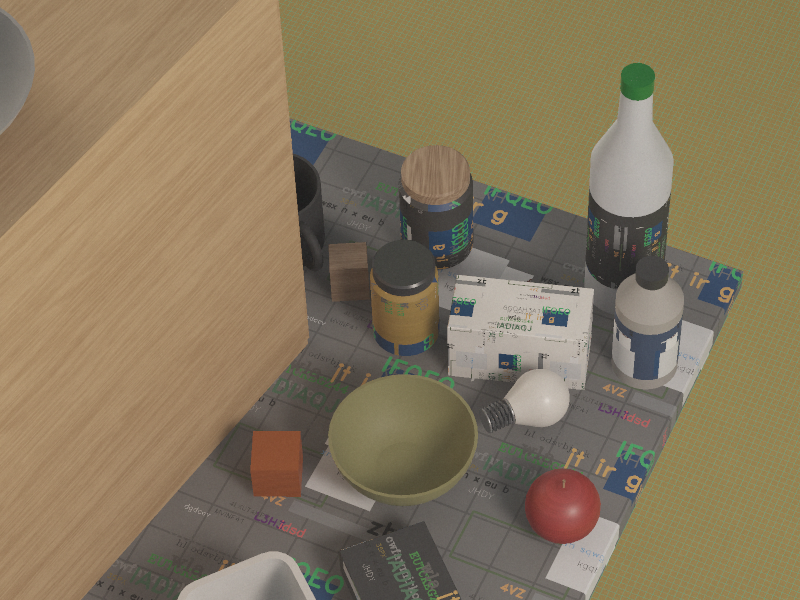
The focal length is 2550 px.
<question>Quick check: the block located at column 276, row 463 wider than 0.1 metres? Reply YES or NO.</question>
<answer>NO.</answer>
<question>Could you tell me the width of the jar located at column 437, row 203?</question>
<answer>0.07 metres.</answer>
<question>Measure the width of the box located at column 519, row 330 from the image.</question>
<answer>0.13 metres.</answer>
